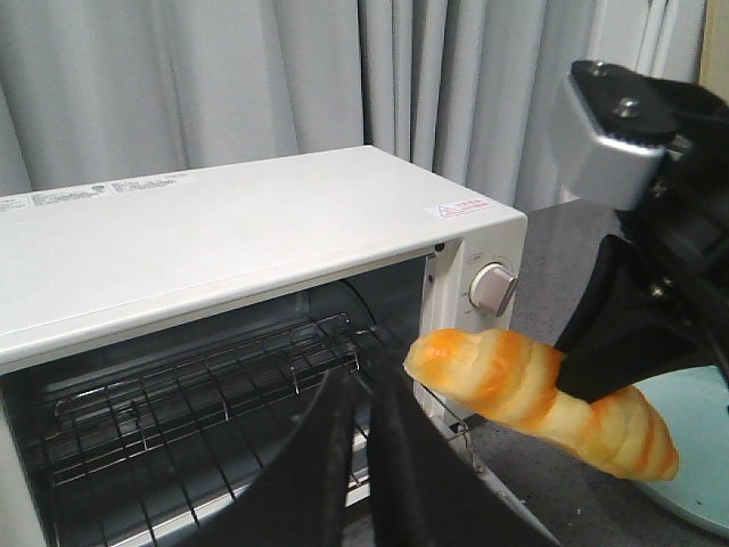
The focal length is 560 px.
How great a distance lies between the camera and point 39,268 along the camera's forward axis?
300 millimetres

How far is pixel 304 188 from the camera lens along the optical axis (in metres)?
0.428

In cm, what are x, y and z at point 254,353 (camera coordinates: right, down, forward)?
(-10.0, 9.4, 51.1)

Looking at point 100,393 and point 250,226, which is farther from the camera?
point 100,393

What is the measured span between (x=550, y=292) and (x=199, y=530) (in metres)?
0.672

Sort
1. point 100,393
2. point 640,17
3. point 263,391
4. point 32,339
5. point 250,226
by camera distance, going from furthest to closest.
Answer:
point 640,17
point 263,391
point 100,393
point 250,226
point 32,339

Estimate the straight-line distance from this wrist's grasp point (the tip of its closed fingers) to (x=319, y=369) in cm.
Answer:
40.2

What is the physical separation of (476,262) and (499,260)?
22 millimetres

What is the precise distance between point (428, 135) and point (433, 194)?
1.306 ft

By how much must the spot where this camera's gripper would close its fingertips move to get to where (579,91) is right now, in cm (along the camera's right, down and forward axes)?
(7.3, -8.7, 7.5)

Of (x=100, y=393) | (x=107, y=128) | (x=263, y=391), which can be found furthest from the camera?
(x=107, y=128)

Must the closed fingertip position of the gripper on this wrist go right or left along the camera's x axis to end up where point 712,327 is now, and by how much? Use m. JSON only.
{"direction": "right", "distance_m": 0.122}

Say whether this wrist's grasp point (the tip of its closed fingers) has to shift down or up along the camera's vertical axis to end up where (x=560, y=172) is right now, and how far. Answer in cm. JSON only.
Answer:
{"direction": "up", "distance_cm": 6.0}

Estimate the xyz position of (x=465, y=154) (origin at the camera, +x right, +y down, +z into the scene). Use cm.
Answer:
(14.8, -14.2, 83.0)

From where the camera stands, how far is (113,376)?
0.450 meters

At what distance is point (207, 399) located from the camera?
0.466m

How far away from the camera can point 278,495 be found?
69 millimetres

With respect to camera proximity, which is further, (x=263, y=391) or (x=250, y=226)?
(x=263, y=391)

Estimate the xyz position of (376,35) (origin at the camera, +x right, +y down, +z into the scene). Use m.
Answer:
(0.014, -0.260, 0.682)

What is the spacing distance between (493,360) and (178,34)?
18.78 inches

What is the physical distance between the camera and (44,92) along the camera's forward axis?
0.520 m

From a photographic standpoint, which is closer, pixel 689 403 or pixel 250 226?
pixel 250 226

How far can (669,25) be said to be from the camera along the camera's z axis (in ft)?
3.001

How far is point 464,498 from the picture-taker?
7.0 cm

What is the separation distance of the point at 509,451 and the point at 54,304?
357 mm

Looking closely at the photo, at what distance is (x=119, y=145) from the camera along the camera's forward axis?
54.7 centimetres

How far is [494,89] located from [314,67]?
30.1 centimetres
